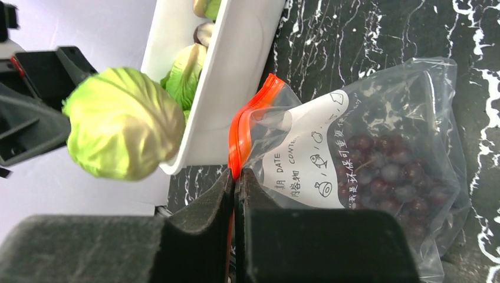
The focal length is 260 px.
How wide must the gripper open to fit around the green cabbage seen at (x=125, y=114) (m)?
0.086 meters
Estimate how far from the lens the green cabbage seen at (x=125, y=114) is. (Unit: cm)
18.8 centimeters
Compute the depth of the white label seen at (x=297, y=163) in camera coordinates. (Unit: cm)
15.7 centimeters
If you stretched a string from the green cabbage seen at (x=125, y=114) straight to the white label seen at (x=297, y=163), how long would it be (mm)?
129 millimeters
